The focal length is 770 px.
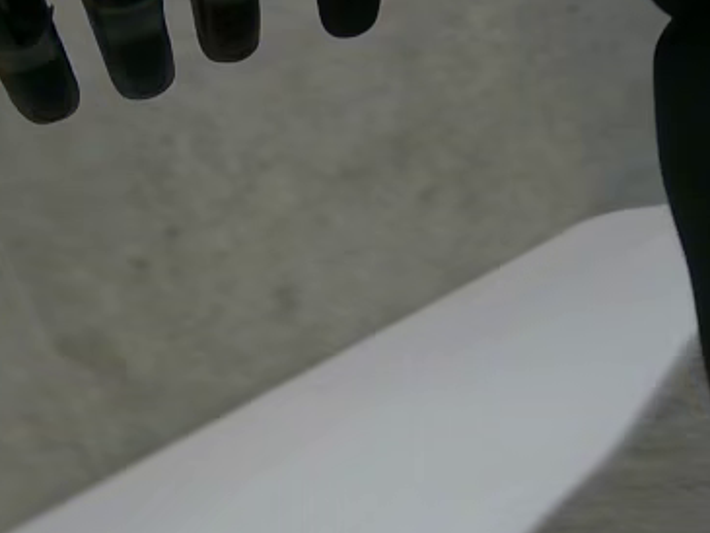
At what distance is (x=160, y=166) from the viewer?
669mm

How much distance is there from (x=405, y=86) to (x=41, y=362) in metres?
0.45

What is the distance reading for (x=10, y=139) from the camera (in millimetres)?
607

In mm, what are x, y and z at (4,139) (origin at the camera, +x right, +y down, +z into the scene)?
(-270, -98, 605)

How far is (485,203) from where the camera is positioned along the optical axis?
86.3 centimetres

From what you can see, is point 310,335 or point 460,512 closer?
point 460,512

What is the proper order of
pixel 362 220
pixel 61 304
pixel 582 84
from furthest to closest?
1. pixel 582 84
2. pixel 362 220
3. pixel 61 304

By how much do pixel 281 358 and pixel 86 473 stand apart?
199mm

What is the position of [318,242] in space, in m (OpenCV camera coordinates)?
(-0.035, -0.022, 0.747)

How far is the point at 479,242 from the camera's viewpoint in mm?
857

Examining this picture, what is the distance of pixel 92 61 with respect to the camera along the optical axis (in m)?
0.64

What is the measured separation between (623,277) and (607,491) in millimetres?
335

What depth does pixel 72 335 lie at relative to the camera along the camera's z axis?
2.045 ft

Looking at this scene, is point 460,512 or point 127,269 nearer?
point 460,512

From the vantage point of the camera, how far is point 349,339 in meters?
0.76

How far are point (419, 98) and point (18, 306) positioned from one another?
1.466 feet

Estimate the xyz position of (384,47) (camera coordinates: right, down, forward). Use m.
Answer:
(0.030, -0.222, 0.799)

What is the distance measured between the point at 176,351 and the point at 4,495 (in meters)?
0.18

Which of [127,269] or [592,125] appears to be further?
[592,125]

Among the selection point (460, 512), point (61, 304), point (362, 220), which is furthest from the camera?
point (362, 220)

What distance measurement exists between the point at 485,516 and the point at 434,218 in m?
0.44

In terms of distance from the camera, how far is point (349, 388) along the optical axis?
65.7 centimetres

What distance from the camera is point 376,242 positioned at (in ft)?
2.57
